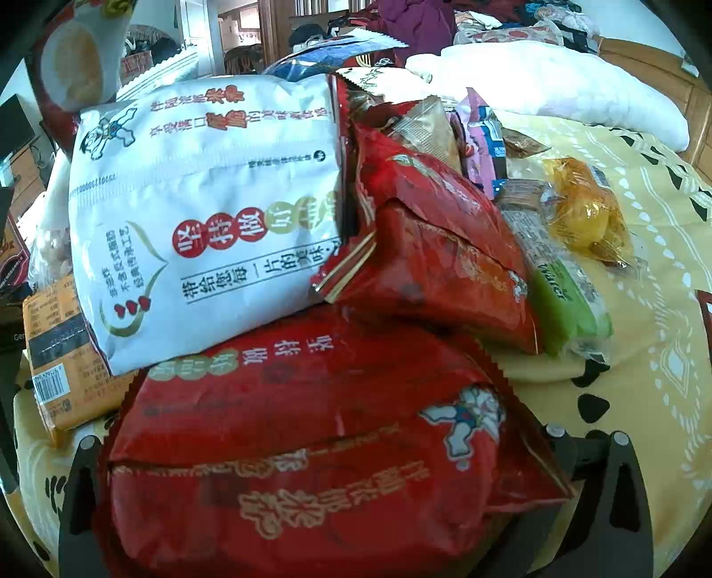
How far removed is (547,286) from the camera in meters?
0.100

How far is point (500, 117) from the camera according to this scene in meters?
0.351

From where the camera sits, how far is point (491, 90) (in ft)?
1.278

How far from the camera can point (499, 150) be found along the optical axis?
0.403ft

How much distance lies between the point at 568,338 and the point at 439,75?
63.1 centimetres

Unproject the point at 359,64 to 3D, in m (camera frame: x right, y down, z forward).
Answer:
(0.022, -1.305, 1.122)

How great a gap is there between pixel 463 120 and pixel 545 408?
152 millimetres

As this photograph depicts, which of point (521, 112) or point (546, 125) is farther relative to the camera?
point (521, 112)

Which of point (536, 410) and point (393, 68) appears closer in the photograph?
point (536, 410)

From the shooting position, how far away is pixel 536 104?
366 mm

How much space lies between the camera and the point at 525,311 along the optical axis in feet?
0.317

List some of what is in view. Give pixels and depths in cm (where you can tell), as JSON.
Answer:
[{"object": "white bag", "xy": [209, 214]}, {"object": "yellow candy packet", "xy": [583, 209]}, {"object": "large red snack bag", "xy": [312, 445]}, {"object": "green wafer pack", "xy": [565, 294], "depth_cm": 9.4}]

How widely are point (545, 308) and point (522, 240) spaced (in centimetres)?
4.1

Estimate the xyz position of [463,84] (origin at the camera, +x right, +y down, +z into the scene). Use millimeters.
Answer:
(222, -436, 402)

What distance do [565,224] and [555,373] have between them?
104 millimetres

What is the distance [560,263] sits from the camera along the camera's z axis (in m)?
0.107

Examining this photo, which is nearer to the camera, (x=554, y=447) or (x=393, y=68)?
(x=554, y=447)

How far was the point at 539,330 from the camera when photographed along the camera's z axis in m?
0.100
